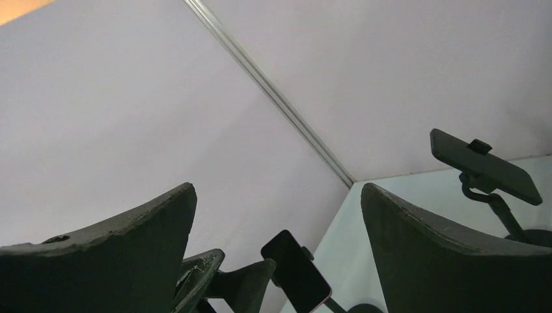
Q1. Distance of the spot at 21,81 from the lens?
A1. Approximately 598 mm.

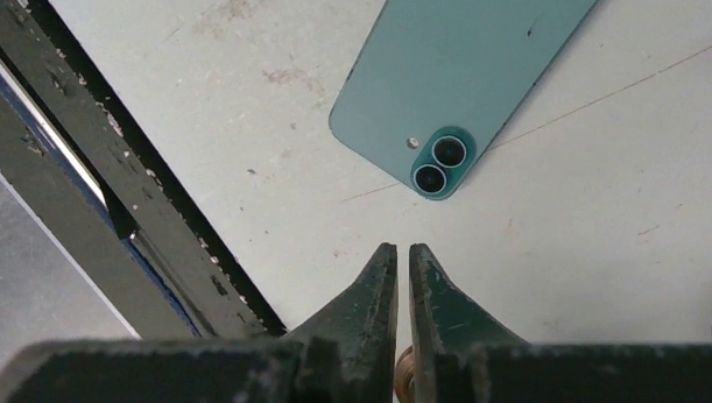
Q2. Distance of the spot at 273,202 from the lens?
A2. Approximately 294 mm.

